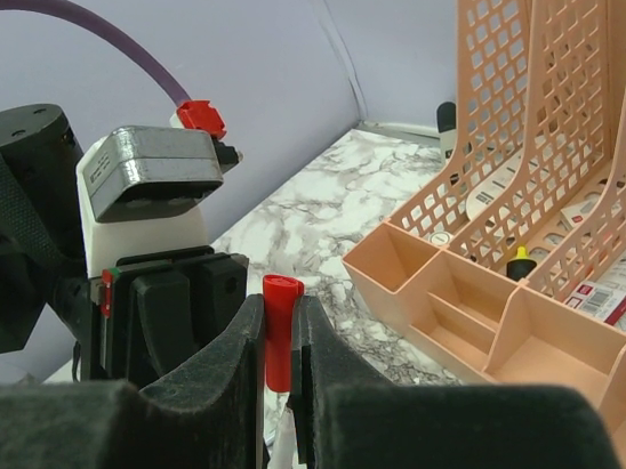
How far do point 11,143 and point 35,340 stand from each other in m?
0.62

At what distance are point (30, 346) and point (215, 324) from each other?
66.1cm

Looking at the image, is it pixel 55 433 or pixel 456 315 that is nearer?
pixel 55 433

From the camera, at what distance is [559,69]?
40.7 cm

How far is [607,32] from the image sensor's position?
0.42 m

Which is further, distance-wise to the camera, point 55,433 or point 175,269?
point 175,269

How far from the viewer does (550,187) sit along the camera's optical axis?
0.48 metres

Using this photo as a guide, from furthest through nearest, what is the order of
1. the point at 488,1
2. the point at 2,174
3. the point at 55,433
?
the point at 488,1 > the point at 2,174 > the point at 55,433

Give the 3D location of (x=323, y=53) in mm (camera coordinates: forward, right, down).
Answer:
(801, 19, -320)

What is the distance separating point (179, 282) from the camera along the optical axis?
0.607ft

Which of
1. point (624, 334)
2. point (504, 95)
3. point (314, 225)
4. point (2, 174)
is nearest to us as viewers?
point (2, 174)

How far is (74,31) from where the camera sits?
600 mm

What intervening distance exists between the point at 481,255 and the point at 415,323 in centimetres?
9.7

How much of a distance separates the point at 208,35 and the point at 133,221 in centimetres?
58.9

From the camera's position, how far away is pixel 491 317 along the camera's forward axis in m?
0.41

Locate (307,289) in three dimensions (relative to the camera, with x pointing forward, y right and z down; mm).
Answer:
(577, -7, 71)

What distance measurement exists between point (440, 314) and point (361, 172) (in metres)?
0.36

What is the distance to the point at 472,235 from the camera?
43.2 cm

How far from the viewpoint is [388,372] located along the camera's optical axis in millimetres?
438

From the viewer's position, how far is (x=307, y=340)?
9.9 cm

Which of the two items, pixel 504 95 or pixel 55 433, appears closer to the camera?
pixel 55 433

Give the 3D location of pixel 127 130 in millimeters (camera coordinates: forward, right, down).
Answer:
(158, -66, -37)

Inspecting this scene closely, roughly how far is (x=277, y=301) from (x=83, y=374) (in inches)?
4.82
